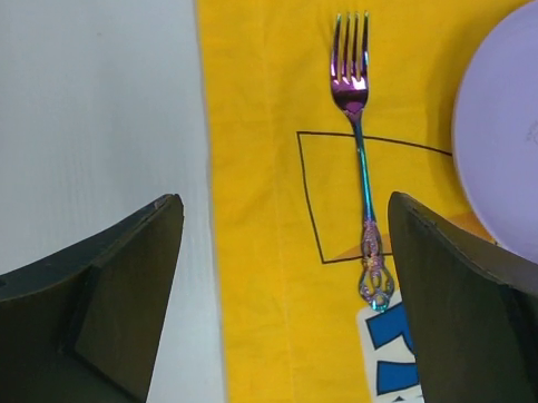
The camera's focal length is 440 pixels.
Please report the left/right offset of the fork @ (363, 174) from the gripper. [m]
0.055 m right.
